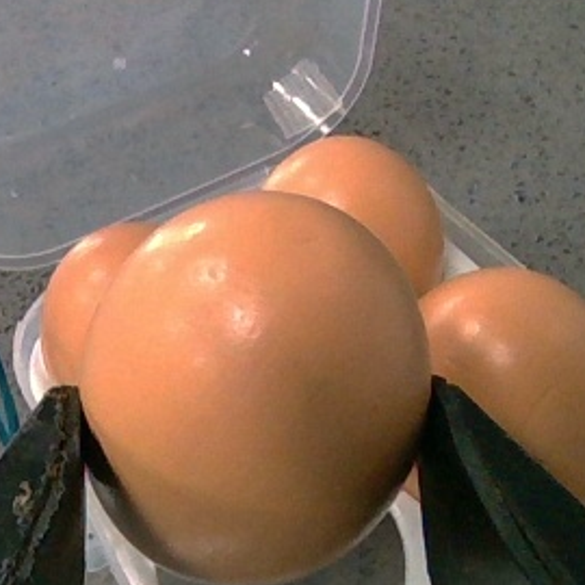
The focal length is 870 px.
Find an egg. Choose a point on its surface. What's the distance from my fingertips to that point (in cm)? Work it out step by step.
Where the fingertips would meet: pixel (232, 416), depth ≈ 10.0 cm
Egg: pixel (256, 380), depth ≈ 8.8 cm
Forward = object depth - fingertip depth = 8.8 - 10.0 = -1.2 cm
Right of the fingertips ≈ 0.2 cm
Down from the fingertips ≈ -0.6 cm
Total distance = √(forward² + right² + down²) = √((-1.2)² + 0.2² + (-0.6)²) = 1.4 cm
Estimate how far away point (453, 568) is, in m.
0.083
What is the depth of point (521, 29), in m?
0.300
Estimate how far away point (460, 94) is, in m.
0.278
